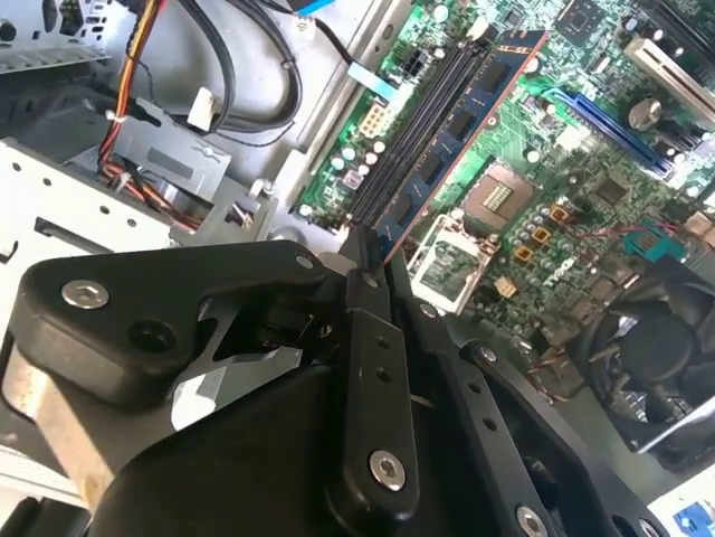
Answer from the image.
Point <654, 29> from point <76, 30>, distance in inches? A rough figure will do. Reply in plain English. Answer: The estimated distance from point <76, 30> to point <654, 29> is 13 inches.
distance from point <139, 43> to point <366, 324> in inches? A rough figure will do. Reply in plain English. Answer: Taking depth into account, point <139, 43> and point <366, 324> are 8 inches apart.
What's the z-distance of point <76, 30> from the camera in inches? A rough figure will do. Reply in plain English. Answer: The distance from the camera to point <76, 30> is 9 inches.
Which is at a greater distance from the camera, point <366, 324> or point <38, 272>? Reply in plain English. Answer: Looking at point <366, 324> and point <38, 272>, the one further back is point <366, 324>.
